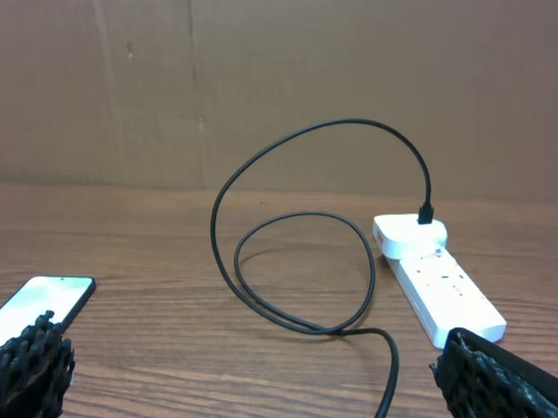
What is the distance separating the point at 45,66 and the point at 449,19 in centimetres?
60.2

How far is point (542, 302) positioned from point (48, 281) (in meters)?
0.512

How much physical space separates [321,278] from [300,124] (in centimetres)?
26.5

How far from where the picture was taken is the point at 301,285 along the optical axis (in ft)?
1.343

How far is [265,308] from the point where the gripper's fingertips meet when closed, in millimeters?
288

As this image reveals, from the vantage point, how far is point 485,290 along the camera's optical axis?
0.403m

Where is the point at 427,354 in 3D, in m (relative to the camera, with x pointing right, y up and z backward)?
(0.125, -0.123, -0.324)

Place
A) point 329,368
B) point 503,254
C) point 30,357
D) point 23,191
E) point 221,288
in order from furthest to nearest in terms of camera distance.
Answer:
point 23,191, point 503,254, point 221,288, point 329,368, point 30,357

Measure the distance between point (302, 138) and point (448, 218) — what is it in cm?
24.3

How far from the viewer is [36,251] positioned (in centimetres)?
46.1

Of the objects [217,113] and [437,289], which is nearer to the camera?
[437,289]

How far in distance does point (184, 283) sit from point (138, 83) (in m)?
0.345

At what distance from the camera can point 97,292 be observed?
393 millimetres

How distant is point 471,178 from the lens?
59.9 centimetres

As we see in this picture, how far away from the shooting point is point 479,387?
0.082 m

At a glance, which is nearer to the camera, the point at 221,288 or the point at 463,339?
the point at 463,339

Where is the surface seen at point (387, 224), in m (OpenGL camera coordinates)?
(0.118, -0.017, -0.419)

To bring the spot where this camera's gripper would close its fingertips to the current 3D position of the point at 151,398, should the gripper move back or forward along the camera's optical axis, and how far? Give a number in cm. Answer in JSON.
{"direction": "forward", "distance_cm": 18.6}

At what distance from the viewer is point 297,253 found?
464 millimetres

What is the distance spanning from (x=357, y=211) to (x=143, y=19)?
0.422 metres

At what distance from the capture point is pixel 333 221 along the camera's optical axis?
1.770 ft

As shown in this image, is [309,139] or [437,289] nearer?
[437,289]

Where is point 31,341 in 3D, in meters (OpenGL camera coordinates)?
(-0.053, -0.029, -0.078)

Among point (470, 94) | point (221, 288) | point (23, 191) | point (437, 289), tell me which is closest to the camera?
point (437, 289)

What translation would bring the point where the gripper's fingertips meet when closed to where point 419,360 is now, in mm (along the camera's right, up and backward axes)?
(121, -92, -224)

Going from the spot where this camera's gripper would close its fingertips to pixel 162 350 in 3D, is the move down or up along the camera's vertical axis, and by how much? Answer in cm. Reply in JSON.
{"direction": "down", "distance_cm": 8.9}

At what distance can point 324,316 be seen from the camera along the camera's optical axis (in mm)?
365
